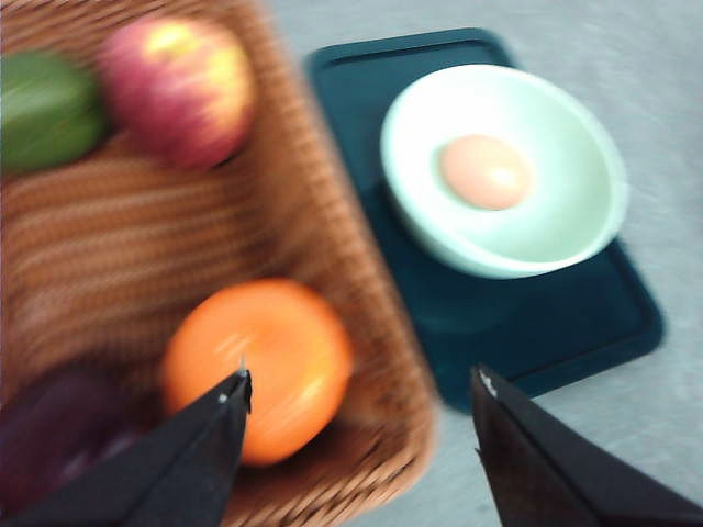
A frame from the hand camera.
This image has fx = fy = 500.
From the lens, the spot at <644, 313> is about 32.7 cm away.
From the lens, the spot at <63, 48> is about 28.0 cm away.
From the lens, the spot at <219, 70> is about 25.0 cm away.
